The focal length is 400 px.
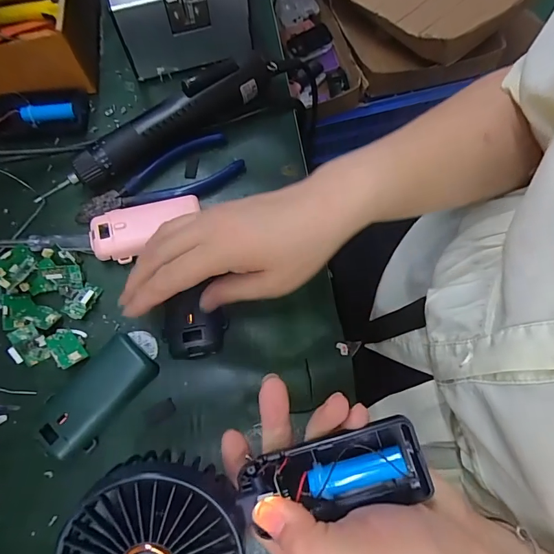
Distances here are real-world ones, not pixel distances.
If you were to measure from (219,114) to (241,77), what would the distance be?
38 mm

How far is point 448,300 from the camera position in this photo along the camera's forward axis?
0.302 m

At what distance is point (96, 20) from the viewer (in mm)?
430

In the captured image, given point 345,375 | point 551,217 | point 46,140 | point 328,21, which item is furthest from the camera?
point 328,21

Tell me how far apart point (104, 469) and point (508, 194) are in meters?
0.398

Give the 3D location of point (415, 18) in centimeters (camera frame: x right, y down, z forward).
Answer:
(30.5, -57.0, 88.6)

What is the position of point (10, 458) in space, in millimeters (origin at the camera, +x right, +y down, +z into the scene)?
(-193, 131, 290)

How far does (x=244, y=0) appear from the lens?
37.1cm

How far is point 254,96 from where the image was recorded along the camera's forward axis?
0.380 meters

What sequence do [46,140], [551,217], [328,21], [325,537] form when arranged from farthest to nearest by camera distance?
[328,21] → [46,140] → [551,217] → [325,537]

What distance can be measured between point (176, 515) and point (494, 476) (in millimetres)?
210

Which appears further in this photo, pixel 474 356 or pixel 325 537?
pixel 474 356

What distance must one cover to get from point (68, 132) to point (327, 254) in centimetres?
28.6

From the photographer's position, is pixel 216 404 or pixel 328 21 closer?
pixel 216 404

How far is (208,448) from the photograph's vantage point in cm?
31.2

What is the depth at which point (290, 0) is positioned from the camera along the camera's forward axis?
34.73 inches

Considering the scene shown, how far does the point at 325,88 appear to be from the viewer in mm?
818

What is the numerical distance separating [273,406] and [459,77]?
0.848m

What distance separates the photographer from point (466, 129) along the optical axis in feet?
1.004

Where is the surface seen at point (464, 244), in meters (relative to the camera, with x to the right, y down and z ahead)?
(0.162, -0.028, 0.347)

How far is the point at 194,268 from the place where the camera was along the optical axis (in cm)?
25.3

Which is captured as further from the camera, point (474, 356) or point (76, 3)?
point (76, 3)

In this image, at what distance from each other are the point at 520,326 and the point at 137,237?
11.03 inches
